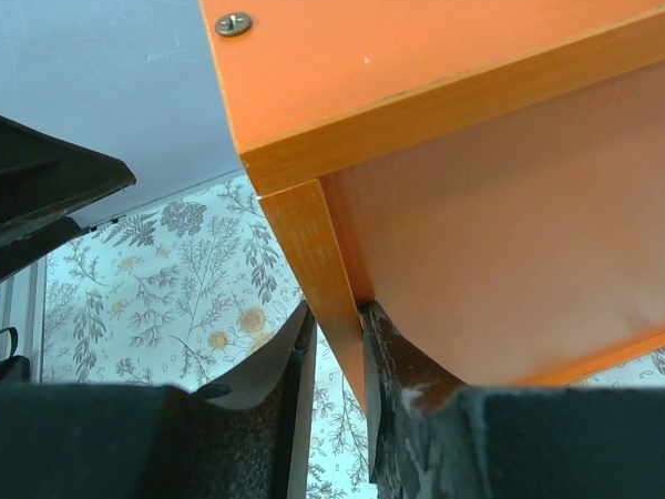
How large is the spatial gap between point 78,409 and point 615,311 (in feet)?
0.804

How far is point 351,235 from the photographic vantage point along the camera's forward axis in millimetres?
114

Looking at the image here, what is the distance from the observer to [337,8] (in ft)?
0.303

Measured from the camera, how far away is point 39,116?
48.8 cm

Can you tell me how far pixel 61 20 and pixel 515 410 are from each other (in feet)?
1.748

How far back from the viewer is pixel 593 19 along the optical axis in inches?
3.11

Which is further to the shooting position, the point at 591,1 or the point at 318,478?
the point at 591,1

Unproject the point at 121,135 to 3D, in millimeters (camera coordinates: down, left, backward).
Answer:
(-139, 259, -536)

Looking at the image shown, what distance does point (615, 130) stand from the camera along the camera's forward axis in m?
0.111

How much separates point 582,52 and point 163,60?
49.5cm

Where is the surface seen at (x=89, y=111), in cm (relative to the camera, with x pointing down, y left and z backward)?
(-15.8, 27.8, -50.0)

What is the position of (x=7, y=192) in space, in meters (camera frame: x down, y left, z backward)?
(-0.025, 0.140, -0.188)

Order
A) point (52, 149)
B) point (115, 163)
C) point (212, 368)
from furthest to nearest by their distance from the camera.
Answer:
point (212, 368), point (115, 163), point (52, 149)

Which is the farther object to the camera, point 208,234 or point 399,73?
point 208,234

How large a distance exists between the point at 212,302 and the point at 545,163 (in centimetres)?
40.6

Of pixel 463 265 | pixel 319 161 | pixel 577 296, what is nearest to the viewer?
pixel 319 161

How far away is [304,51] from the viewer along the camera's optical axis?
0.281 feet

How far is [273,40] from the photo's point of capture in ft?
0.292

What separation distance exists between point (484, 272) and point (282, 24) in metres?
0.103

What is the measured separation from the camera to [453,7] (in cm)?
8.7

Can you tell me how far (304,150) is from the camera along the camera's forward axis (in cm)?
7.8

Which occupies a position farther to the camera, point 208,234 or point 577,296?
point 208,234

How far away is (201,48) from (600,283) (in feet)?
1.523
